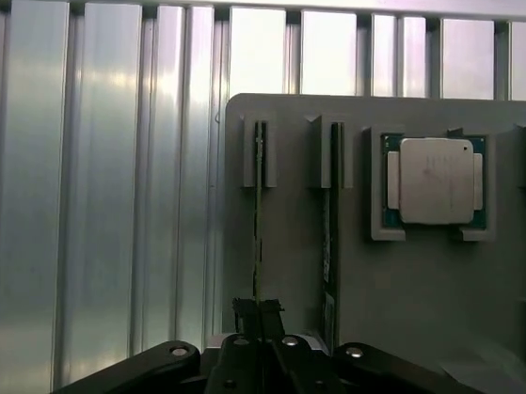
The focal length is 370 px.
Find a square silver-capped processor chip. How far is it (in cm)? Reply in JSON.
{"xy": [435, 165], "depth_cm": 18.4}
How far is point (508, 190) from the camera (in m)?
0.20
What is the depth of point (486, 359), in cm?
19.6
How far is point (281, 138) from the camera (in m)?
0.20
